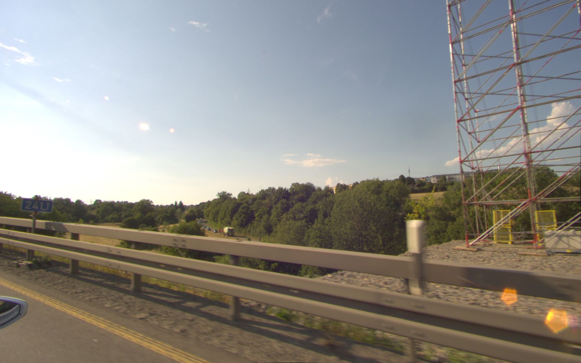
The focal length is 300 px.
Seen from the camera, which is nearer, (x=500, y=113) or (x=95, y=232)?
(x=95, y=232)

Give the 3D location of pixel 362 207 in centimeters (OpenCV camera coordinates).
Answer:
(757, 206, 3147)

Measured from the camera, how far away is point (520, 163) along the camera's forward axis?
15.8 m

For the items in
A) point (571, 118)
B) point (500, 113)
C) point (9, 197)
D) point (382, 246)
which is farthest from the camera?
point (9, 197)

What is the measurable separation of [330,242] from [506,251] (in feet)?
65.6

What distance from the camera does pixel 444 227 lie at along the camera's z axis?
236ft

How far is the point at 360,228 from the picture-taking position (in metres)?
30.4

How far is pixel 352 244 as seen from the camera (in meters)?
36.8

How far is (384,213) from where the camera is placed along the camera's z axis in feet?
104

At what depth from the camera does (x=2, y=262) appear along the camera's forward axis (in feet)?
20.9

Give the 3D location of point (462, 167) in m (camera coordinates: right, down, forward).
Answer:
(8.56, -0.93, 14.83)

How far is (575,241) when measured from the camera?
1276 centimetres

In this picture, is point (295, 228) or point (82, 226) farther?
point (295, 228)

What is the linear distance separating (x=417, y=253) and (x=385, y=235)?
172 ft

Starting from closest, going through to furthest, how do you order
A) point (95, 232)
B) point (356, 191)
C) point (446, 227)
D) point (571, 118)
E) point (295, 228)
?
point (95, 232) → point (571, 118) → point (356, 191) → point (295, 228) → point (446, 227)

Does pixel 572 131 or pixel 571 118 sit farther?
pixel 572 131

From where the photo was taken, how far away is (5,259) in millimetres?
6619

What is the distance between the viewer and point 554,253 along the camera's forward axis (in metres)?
13.1

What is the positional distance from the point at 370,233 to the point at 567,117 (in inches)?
867

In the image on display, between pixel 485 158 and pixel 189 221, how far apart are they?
64676 mm

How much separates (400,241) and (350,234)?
566 cm

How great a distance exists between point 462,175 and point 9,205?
103098mm

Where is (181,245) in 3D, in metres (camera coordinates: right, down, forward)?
(-23.45, 12.04, 63.74)
